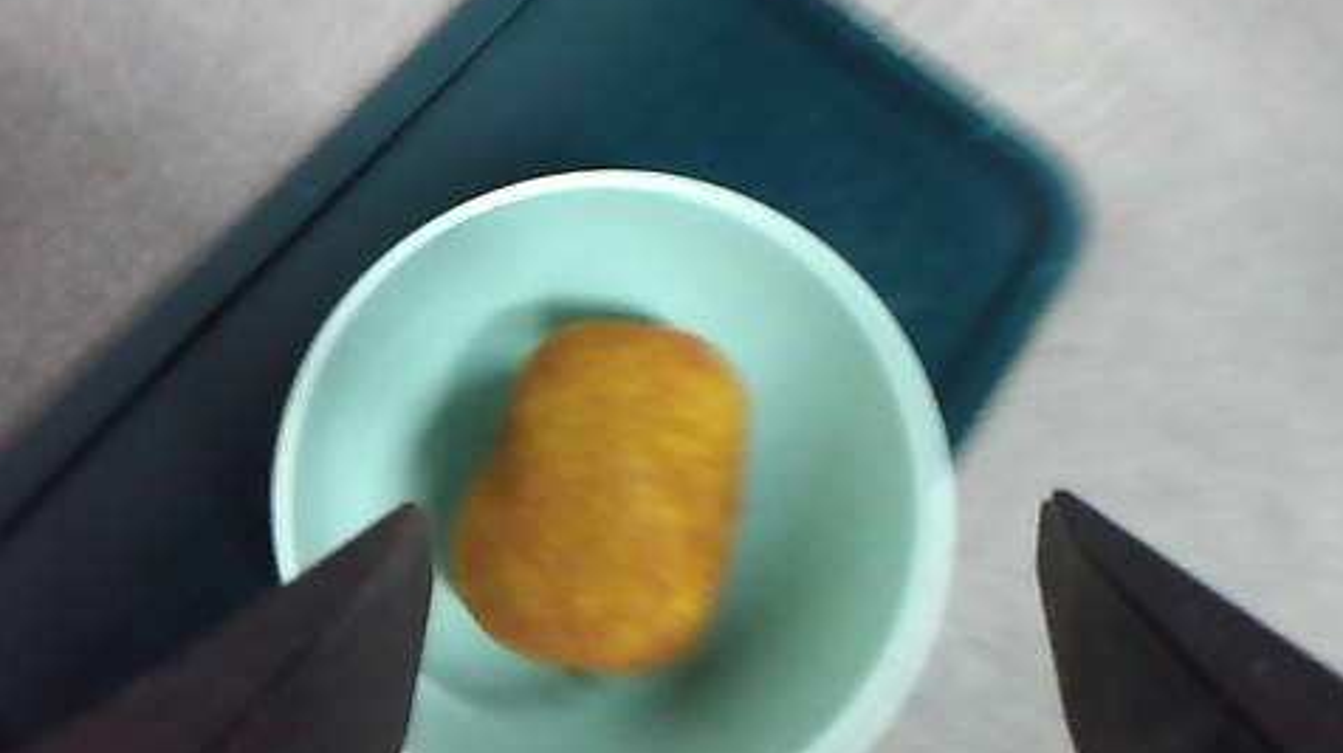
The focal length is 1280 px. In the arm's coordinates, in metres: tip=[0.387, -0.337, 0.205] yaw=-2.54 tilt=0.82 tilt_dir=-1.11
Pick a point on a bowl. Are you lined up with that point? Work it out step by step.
Bowl: at (876, 537)
Going straight down, the gripper lands at: (639, 708)
Offset right in the image ≈ 0.045 m
Offset up in the image ≈ 0.030 m
Image right, in the arm's axes = (cos(yaw), sin(yaw)) = (cos(-2.54), sin(-2.54)) = (-0.824, -0.566)
Image up, in the arm's axes = (-sin(yaw), cos(yaw)) = (0.566, -0.824)
Move = offset right × image right + offset up × image up = 0.045 × (-0.824, -0.566) + 0.030 × (0.566, -0.824) = (-0.020, -0.050) m
Goal = tip + move = (0.387, -0.337) + (-0.020, -0.050) = (0.367, -0.387) m
Length of the move = √((-0.020)² + (-0.050)²) = 0.054 m
Lined up (within 0.02 m)? 0.054 ≥ 0.02, so no
